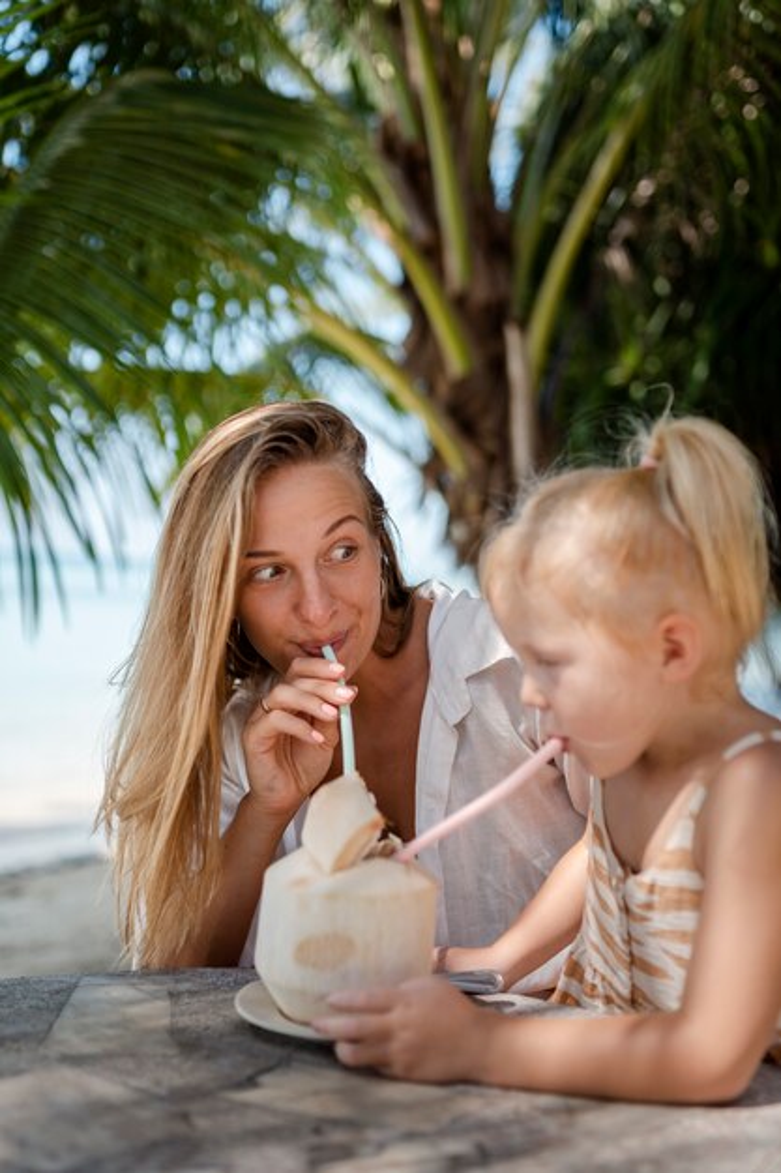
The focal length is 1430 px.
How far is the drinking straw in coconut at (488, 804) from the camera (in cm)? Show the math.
Edges: (400, 860), (562, 745)
Physical size ≈ 15.6 cm
Apparent size = √((562 - 400)² + (860 - 745)²) = 199 px
Depth = focal length · physical size / apparent size = 1430 · 15.6 / 199 = 112.1 cm
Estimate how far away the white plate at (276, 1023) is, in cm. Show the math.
Edges: (250, 981), (325, 1043)
Physical size ≈ 7.9 cm
Apparent size = √((325 - 250)² + (1043 - 981)²) = 97 px
Depth = focal length · physical size / apparent size = 1430 · 7.9 / 97 = 116.5 cm
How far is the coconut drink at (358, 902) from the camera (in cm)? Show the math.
Edges: (318, 790), (316, 1021)
Physical size ≈ 17.4 cm
Apparent size = √((318 - 316)² + (1021 - 790)²) = 231 px
Depth = focal length · physical size / apparent size = 1430 · 17.4 / 231 = 107.7 cm
